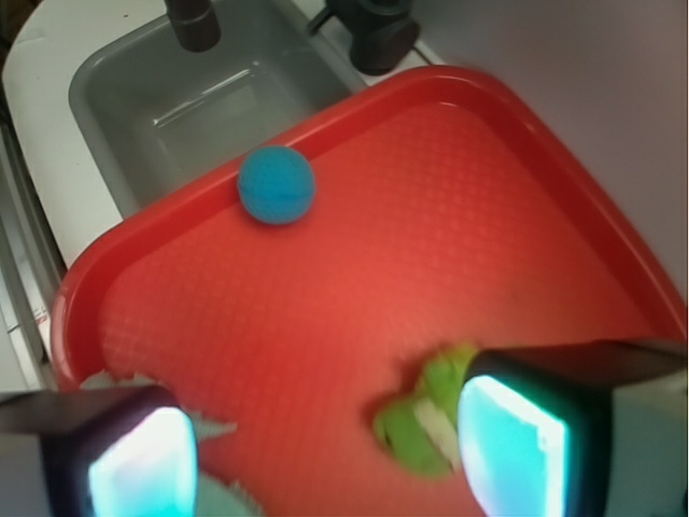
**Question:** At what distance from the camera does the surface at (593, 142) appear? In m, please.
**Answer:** That's 0.19 m.

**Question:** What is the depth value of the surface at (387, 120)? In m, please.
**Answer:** Looks like 0.22 m.

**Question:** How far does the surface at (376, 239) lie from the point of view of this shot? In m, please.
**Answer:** Its depth is about 0.20 m.

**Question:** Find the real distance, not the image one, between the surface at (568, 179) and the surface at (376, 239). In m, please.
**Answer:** It comes to 0.12 m.

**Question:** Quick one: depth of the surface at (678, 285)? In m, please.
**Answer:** 0.18 m, roughly.

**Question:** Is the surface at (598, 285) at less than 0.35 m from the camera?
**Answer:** yes

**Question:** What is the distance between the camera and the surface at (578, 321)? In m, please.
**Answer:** Somewhere near 0.19 m.

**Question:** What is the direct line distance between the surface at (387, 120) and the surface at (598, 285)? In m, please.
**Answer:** Estimated: 0.16 m.

